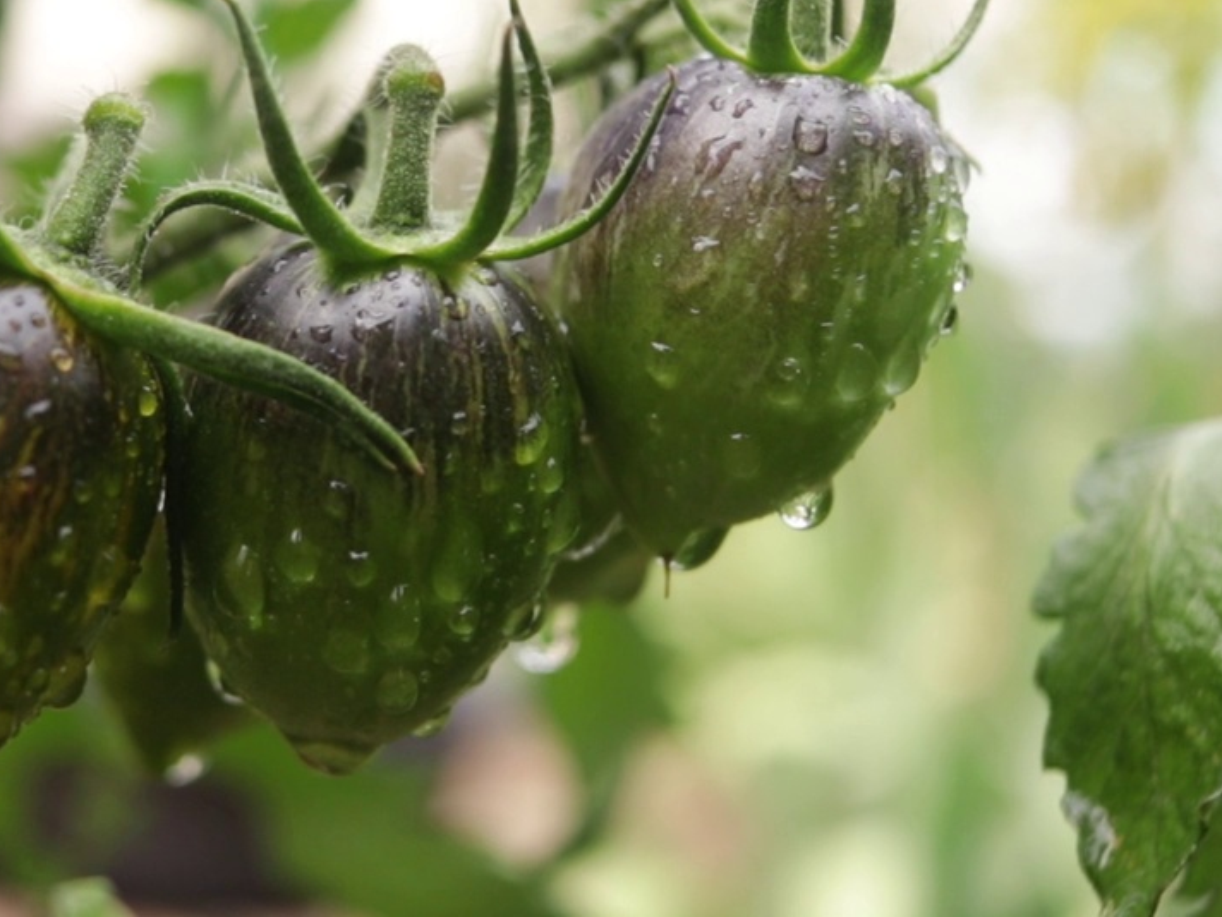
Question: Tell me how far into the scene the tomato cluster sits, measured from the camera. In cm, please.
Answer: 20.8

